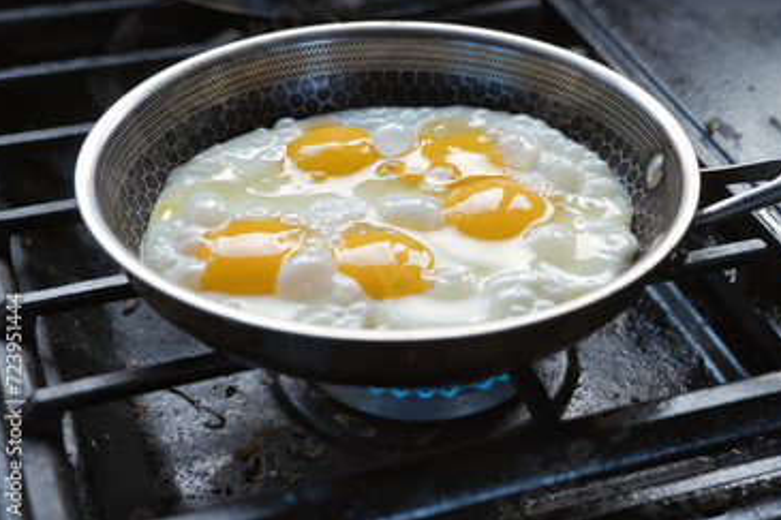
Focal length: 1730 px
In the real world, how long is the fried egg at (394, 219)? (in inches) 7.7
distance from the stove grate bar at (120, 388) to the gas burner at (422, 407)? (in inches) 4.8
What's your best estimate of how long the stainless steel pan rim at (396, 339) is? (in inches) 8.3
Which has the larger distance to the camera, the stainless steel pan rim at (396, 339) or the gas burner at (422, 407)? gas burner
How long would the gas burner at (422, 407) be if I held it up to a ruler? (in inches) 4.4
